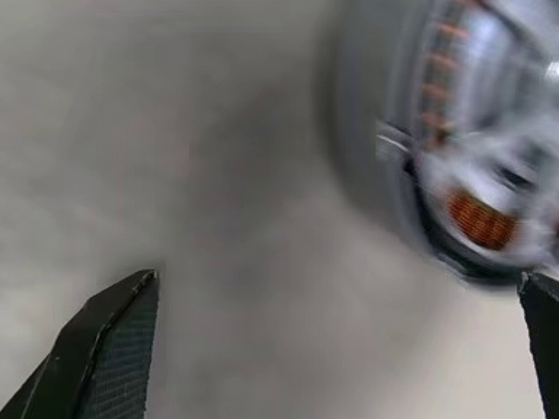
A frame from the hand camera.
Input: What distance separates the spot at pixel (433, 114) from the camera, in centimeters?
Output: Close to 10.1 cm.
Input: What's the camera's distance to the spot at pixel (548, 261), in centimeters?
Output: Depth: 13.1 cm.
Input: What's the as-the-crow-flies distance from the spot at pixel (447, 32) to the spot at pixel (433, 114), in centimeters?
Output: Straight line: 1.4 cm.
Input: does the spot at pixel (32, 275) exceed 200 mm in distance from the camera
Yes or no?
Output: No.
